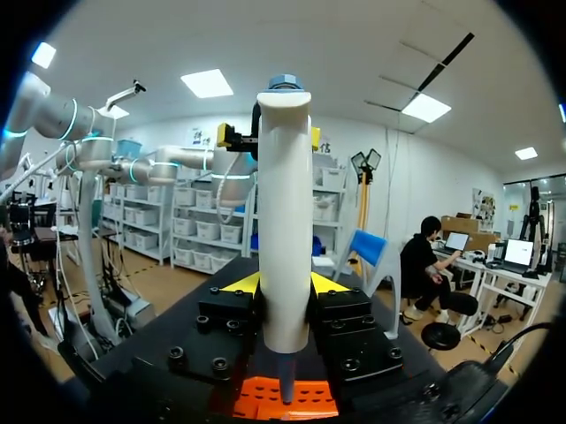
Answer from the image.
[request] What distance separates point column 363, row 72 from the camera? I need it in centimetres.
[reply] 155.6 centimetres
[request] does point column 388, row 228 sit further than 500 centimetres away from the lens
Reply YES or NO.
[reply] NO
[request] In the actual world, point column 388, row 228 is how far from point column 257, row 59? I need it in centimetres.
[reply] 295.8 centimetres
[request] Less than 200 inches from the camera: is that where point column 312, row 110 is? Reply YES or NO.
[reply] YES
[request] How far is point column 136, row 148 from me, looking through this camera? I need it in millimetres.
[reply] 2654 millimetres
